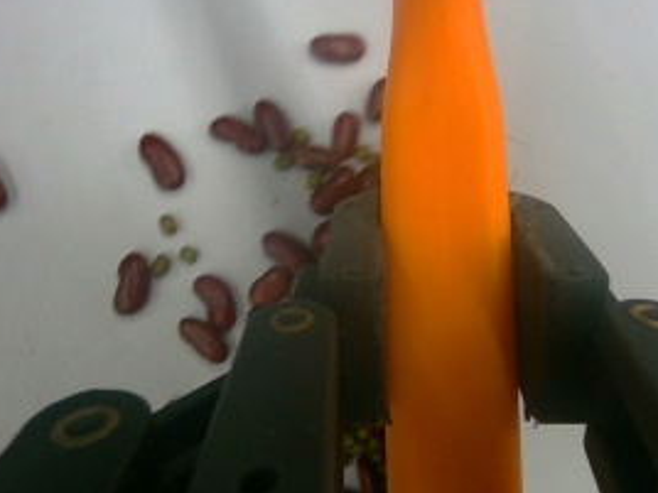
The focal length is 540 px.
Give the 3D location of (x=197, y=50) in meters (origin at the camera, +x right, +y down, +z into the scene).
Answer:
(-0.036, -0.055, 0.156)

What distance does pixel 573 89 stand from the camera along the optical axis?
17.5cm

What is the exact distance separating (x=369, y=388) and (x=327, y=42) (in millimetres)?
118

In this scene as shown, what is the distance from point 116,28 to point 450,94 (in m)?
0.114

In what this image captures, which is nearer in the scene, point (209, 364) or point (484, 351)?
point (484, 351)

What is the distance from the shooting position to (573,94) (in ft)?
0.572

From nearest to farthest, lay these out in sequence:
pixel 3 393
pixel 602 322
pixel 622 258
pixel 602 322 < pixel 3 393 < pixel 622 258

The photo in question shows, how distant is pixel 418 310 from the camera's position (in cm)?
7.6

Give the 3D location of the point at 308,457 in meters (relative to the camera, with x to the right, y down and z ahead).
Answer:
(-0.002, 0.020, 0.050)

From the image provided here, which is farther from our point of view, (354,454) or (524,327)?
(354,454)

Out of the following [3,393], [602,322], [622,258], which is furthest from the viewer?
[622,258]

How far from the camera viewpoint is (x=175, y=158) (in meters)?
0.149

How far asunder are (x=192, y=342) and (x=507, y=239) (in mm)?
94

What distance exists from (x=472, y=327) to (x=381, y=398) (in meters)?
0.016

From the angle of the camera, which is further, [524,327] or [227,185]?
[227,185]

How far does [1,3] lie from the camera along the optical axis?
14.9 centimetres

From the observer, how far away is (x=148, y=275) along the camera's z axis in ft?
0.474

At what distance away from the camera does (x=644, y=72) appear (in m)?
0.181

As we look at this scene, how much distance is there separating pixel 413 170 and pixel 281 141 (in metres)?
0.084

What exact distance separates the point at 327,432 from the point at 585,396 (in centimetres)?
4.1

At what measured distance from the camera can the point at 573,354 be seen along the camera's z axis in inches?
2.73

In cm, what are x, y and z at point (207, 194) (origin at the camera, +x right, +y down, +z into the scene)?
(-3.2, -1.4, 15.1)

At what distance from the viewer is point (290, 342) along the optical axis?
6.7 centimetres
